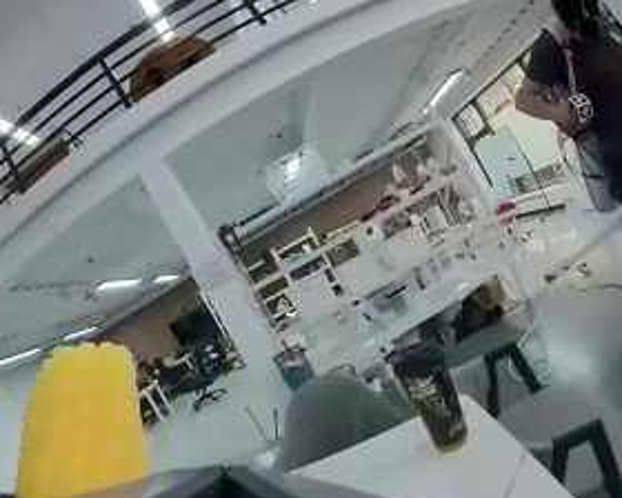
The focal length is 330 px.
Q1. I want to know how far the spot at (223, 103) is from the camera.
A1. ~2.37 m

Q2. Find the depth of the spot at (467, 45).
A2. ~4.28 m

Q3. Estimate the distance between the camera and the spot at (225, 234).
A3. ~2.43 m

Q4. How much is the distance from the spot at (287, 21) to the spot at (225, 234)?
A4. ~1.67 m

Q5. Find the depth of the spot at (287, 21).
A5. ~2.36 m

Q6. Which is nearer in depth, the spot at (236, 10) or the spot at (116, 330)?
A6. The spot at (236, 10)

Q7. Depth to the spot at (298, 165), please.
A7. ~2.51 m

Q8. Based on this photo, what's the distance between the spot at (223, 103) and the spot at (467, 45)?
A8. ~3.74 m

